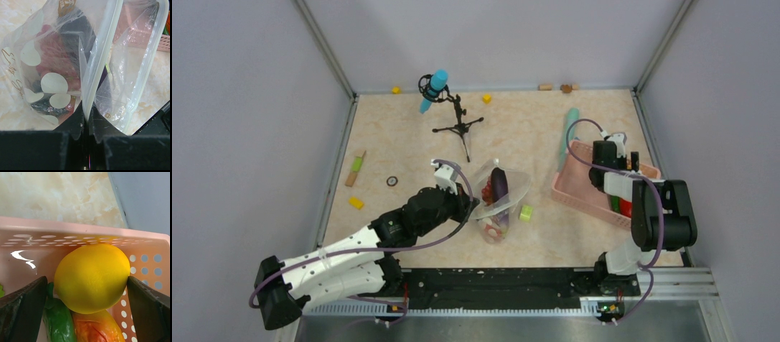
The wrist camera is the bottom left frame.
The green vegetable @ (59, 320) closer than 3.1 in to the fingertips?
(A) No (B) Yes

B

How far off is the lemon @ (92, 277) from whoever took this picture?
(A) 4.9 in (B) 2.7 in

A

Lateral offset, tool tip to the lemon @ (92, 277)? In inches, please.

Right 0.2 in.

